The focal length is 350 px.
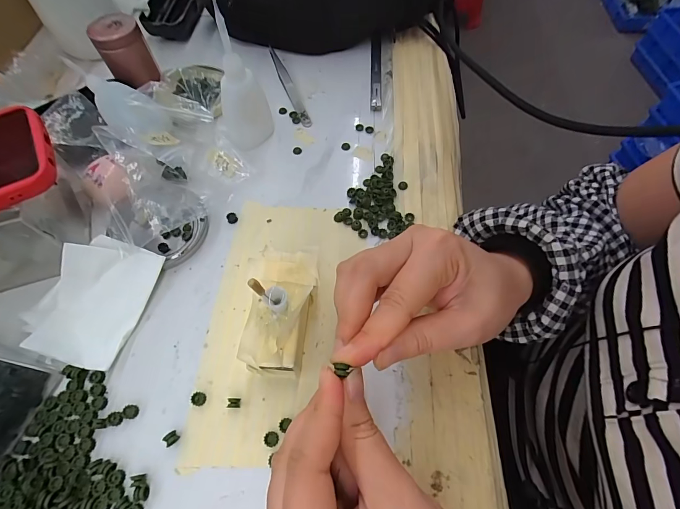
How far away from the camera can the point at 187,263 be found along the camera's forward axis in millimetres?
282

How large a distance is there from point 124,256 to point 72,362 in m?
0.079

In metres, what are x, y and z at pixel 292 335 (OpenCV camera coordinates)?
(-0.030, 0.051, 0.223)

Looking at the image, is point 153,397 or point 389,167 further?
point 389,167

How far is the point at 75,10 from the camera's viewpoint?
365 millimetres

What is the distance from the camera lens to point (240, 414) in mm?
231

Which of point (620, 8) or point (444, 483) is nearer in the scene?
point (444, 483)

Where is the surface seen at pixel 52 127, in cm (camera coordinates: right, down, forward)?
(-24.9, -11.0, 30.4)

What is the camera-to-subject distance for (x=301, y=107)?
36.1 centimetres

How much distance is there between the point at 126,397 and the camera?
0.775 ft

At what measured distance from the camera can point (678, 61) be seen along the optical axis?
1.380 m

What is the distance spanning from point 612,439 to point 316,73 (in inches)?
15.91

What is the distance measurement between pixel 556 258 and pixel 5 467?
1.208ft

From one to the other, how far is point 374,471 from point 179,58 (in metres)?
0.482

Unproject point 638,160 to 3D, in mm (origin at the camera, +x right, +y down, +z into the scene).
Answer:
(959, -302, 1122)

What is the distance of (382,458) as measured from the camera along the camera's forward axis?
0.150m

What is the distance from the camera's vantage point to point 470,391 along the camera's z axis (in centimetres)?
23.6

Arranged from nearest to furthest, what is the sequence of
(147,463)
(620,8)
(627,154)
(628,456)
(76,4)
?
(628,456)
(147,463)
(76,4)
(627,154)
(620,8)

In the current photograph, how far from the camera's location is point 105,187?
0.289 m

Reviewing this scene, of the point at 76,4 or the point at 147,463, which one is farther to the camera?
the point at 76,4

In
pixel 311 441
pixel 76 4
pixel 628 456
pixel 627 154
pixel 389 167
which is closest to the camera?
pixel 311 441

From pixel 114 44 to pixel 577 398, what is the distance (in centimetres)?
50.7
